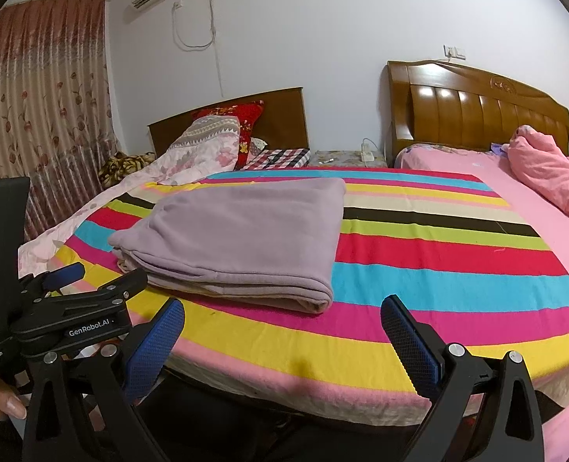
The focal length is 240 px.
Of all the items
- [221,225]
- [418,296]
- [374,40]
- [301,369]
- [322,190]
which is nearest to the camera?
[301,369]

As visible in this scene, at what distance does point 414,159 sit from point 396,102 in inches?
22.16

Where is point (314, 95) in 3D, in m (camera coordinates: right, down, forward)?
(0.222, -1.001, 1.553)

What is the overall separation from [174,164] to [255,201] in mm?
1396

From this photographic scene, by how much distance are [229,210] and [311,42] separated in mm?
1691

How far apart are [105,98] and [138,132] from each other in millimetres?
576

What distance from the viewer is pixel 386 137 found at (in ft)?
5.18

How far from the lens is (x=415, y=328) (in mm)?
83

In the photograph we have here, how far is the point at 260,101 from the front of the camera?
5.331ft

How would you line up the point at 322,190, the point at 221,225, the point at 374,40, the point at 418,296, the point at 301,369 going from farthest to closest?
the point at 374,40
the point at 322,190
the point at 221,225
the point at 418,296
the point at 301,369

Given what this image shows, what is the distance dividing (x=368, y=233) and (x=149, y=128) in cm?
244.6

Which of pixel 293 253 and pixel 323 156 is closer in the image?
pixel 293 253

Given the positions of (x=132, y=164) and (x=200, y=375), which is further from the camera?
(x=132, y=164)

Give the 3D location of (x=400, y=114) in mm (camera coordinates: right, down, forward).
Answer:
(808, -810, 1379)

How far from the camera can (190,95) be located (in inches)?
68.32

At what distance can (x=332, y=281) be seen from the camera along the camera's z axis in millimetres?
259

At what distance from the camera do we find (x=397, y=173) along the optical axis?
22.44 inches

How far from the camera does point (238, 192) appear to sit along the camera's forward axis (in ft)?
1.30

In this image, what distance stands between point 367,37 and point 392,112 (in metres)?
0.61

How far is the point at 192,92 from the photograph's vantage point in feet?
5.64

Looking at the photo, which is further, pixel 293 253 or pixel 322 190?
pixel 322 190

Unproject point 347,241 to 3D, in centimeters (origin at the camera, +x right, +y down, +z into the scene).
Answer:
(8.7, 1.5, 32.2)

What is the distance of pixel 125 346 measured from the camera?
67mm
